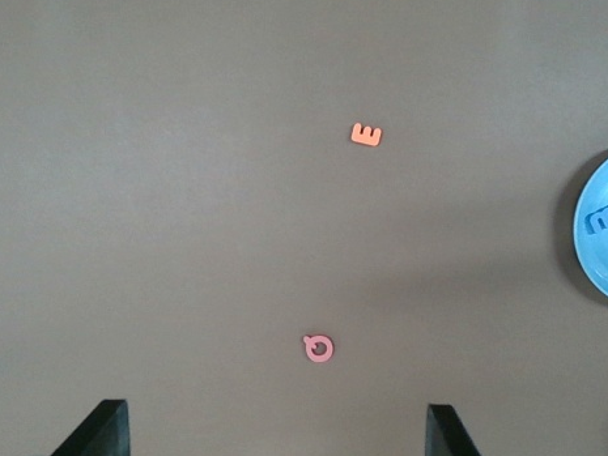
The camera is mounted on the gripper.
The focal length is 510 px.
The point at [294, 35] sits 58.3 centimeters from the camera.
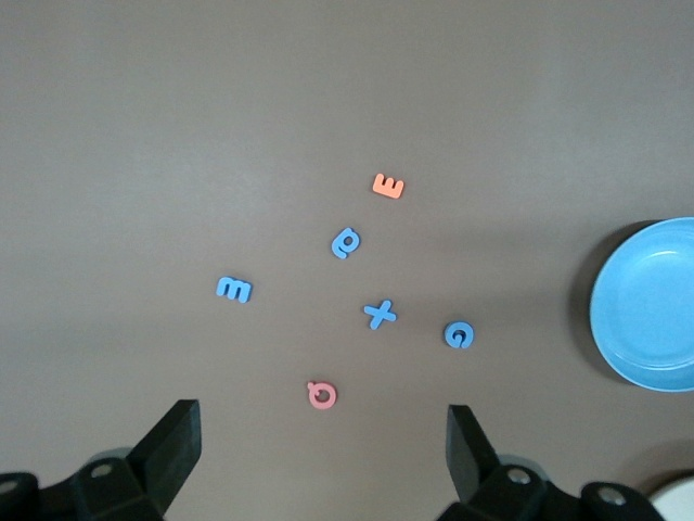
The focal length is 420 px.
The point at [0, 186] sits 48.5 centimeters from the camera.
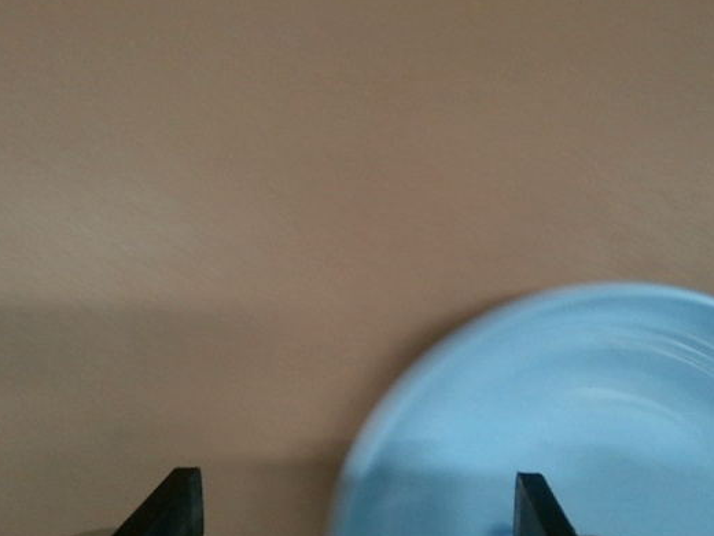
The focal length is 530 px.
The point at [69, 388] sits 20.9 centimeters from the camera.
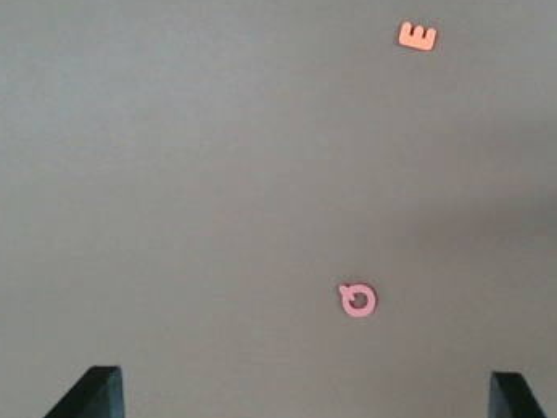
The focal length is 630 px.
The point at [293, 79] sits 58.6 centimeters from the camera.
